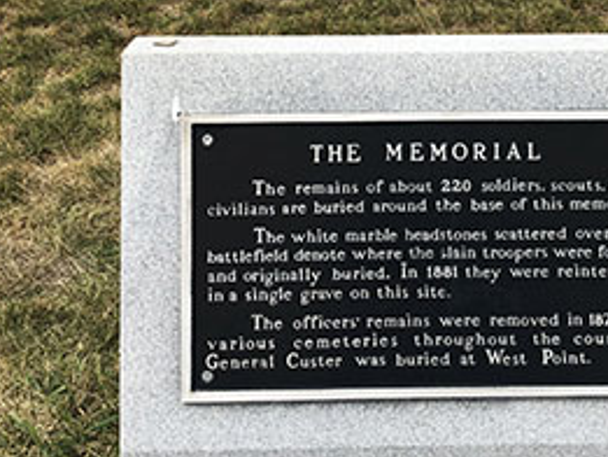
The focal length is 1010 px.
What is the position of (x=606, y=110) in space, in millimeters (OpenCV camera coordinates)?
(634, -243, 2051)

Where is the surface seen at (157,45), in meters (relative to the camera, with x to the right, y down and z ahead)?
(-0.31, -0.39, 2.16)

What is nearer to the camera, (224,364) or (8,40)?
(224,364)

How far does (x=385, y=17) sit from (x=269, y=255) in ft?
10.8

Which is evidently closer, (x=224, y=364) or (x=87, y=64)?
(x=224, y=364)

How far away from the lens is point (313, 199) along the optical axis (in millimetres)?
2122

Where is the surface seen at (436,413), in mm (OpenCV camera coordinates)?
(281, 386, 2155)

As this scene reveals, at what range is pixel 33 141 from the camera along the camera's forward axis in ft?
14.5

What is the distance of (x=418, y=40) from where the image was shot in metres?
2.15

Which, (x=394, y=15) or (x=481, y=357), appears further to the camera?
(x=394, y=15)

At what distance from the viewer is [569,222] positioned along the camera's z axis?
6.84 ft

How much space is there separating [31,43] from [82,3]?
496 millimetres

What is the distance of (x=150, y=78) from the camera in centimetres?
210

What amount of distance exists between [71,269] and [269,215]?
66.0 inches

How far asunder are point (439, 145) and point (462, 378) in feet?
1.60

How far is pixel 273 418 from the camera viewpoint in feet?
7.12

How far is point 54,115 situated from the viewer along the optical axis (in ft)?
15.0

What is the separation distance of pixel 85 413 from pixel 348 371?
1088mm

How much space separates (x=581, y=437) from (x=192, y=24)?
3.66m

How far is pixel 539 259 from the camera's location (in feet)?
6.89

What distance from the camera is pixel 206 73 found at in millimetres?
2097
